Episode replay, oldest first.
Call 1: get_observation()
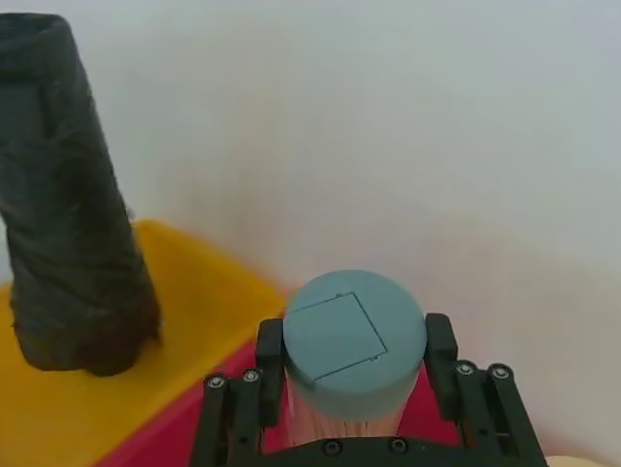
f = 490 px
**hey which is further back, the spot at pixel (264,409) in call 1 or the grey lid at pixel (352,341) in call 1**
The grey lid at pixel (352,341) in call 1

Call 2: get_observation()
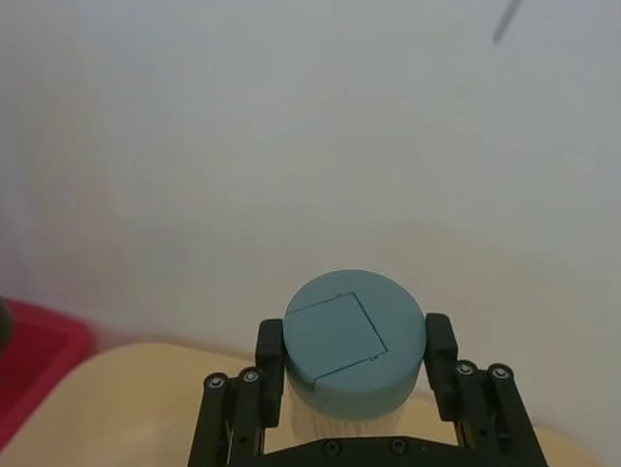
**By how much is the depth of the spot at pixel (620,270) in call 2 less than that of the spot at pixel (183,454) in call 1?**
7.0 cm

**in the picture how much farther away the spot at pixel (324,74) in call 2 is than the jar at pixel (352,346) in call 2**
~6.8 cm

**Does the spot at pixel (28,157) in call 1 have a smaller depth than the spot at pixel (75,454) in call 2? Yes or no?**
Yes

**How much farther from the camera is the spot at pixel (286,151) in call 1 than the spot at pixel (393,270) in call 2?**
7.4 cm

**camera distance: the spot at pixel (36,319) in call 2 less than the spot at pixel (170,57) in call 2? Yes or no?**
No

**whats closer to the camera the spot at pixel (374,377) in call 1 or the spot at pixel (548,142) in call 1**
The spot at pixel (374,377) in call 1

